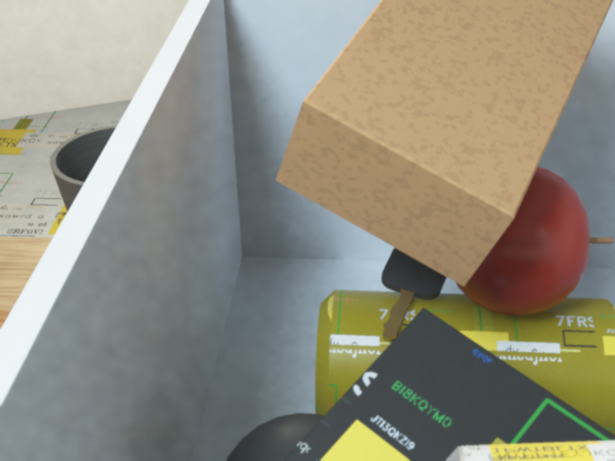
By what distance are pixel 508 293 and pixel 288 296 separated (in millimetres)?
173

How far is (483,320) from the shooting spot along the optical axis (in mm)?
371

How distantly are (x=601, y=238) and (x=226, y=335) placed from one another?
0.654 ft

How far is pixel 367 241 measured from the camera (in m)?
0.512

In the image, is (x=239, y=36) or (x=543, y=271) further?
(x=239, y=36)

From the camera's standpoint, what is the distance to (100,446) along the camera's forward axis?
0.260m

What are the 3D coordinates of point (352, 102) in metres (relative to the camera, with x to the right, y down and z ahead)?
(0.015, -0.041, 0.287)

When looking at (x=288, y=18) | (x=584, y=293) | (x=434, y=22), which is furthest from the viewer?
(x=584, y=293)

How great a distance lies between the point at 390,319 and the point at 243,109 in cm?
15.9

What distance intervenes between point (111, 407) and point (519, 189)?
14.4 centimetres

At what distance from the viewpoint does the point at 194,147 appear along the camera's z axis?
0.379 metres

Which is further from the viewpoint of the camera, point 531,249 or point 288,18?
point 288,18

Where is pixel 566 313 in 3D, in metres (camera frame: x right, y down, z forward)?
(0.109, 0.035, 0.373)

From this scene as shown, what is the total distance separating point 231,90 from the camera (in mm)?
466

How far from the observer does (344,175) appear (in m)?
0.298

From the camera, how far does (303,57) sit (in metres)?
0.452

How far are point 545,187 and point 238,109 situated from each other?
18.8 cm

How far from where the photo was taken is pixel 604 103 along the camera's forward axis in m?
0.453

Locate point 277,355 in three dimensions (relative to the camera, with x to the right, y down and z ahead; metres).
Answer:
(-0.015, 0.063, 0.451)

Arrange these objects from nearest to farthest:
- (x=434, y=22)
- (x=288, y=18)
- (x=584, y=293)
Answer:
(x=434, y=22)
(x=288, y=18)
(x=584, y=293)

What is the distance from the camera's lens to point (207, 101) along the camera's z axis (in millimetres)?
407

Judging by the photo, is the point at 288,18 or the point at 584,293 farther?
the point at 584,293

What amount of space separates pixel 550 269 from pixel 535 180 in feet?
0.115
